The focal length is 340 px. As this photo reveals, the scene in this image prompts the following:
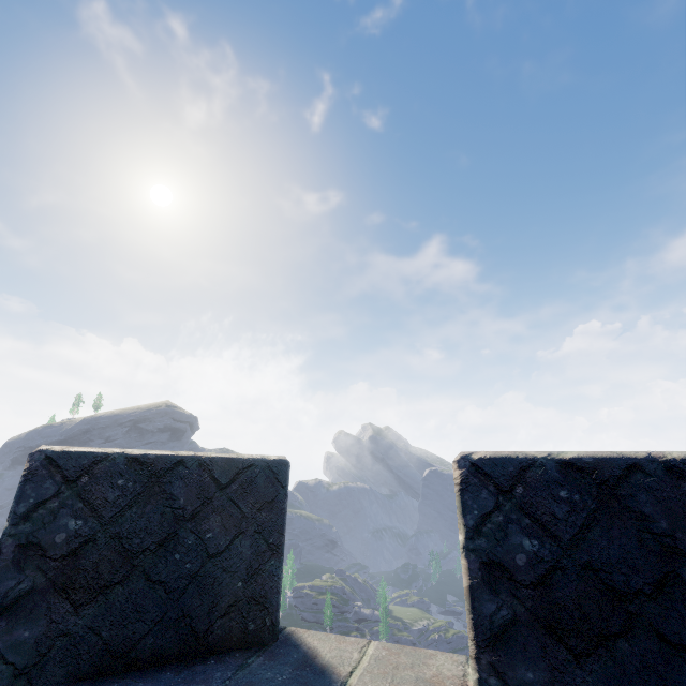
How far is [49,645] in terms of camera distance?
152 cm

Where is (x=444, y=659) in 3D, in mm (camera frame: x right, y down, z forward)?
(523, 1636, 1771)

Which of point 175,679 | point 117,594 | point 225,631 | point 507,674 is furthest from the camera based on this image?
point 225,631

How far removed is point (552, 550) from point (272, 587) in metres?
1.51

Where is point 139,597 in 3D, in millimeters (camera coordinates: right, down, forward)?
(-1010, 1266, 1706)

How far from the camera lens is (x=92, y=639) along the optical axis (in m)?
1.59

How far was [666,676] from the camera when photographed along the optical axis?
116cm

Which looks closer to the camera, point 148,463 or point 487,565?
point 487,565

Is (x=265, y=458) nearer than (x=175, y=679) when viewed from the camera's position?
No

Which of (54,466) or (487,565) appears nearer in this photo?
(487,565)

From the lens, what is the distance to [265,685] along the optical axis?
153cm

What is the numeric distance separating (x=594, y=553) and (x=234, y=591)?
176 centimetres

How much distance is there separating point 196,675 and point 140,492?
880mm

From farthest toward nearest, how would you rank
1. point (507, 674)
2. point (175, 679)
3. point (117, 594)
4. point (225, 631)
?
point (225, 631) → point (117, 594) → point (175, 679) → point (507, 674)

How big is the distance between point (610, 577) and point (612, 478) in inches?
14.0

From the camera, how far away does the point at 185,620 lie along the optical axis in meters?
1.76

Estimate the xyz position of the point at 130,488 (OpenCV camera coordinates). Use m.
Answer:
(-1.13, 0.77, 1.82)

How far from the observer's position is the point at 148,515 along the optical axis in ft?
5.98

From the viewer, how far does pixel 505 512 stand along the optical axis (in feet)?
4.77

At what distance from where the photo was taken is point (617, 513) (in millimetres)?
1341

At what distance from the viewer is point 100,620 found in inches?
63.7

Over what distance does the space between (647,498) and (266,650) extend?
1.97 m

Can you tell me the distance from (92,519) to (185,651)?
0.81m
